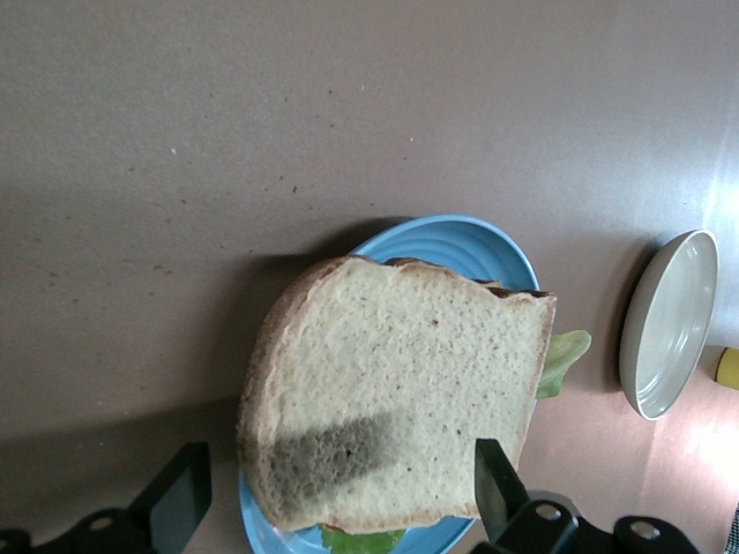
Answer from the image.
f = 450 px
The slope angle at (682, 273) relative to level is 11°.
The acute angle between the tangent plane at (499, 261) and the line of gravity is 39°.
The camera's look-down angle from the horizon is 50°.
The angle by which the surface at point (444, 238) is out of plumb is 53°.
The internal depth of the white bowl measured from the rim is 21 millimetres.
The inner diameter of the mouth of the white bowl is 194 millimetres.
